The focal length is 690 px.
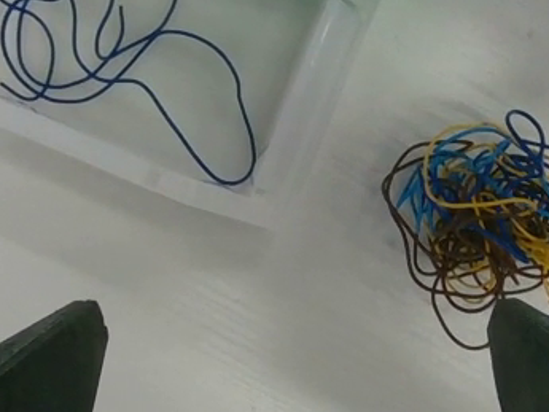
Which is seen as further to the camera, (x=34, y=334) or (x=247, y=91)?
(x=247, y=91)

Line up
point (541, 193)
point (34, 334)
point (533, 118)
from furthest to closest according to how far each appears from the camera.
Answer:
point (533, 118)
point (541, 193)
point (34, 334)

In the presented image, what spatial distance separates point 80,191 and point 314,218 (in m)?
0.12

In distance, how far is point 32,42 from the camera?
0.35 metres

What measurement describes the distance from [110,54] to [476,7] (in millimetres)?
182

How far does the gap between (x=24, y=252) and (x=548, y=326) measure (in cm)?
29.1

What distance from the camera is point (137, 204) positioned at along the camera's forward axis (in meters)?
0.35

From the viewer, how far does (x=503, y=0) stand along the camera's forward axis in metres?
0.34

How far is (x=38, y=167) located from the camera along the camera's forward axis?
34.9cm

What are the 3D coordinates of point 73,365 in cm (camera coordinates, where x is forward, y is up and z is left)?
(12.8, -3.0, 3.7)

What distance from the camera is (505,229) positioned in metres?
0.29

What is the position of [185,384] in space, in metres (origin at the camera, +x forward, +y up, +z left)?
(0.350, -0.091, 0.045)

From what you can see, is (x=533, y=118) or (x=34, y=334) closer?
(x=34, y=334)

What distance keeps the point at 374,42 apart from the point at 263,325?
0.15 meters

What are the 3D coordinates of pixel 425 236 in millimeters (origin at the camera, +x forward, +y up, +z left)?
(325, -15, -72)

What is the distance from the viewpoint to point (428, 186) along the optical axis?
12.15 inches

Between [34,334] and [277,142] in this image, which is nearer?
[34,334]

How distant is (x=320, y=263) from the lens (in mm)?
345

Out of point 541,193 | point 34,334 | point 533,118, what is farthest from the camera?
point 533,118

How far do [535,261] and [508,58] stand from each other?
107 millimetres

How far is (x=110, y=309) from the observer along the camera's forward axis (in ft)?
1.15

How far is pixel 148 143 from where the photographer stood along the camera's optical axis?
0.34 m

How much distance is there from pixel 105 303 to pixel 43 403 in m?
0.24
